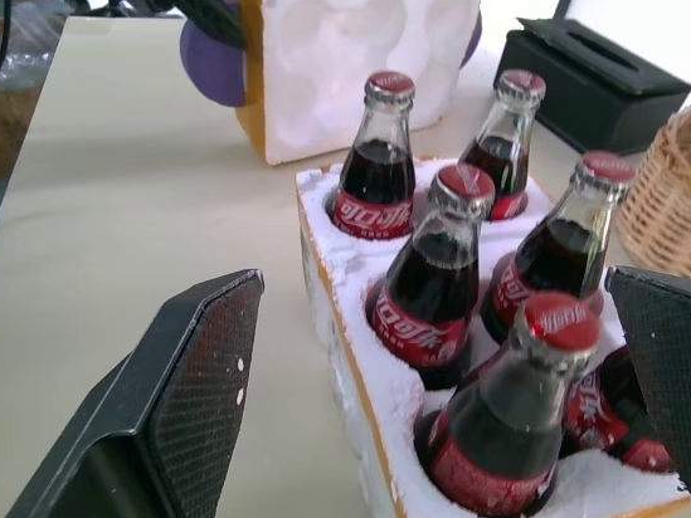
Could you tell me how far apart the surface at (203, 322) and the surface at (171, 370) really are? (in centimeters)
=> about 1.1 centimeters
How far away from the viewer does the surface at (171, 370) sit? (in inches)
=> about 2.6 inches
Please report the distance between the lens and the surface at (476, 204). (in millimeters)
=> about 208 millimeters
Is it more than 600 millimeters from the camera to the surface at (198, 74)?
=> no
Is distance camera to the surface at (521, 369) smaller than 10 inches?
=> yes
